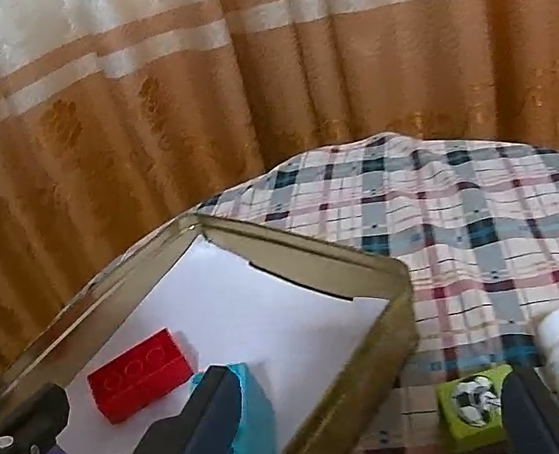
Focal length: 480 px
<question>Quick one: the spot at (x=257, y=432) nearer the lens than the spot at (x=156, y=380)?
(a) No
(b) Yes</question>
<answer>(b)</answer>
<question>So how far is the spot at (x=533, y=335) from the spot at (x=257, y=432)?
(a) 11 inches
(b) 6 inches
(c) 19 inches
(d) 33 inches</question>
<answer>(b)</answer>
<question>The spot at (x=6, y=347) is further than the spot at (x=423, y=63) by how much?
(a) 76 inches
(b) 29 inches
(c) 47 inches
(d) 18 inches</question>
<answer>(d)</answer>
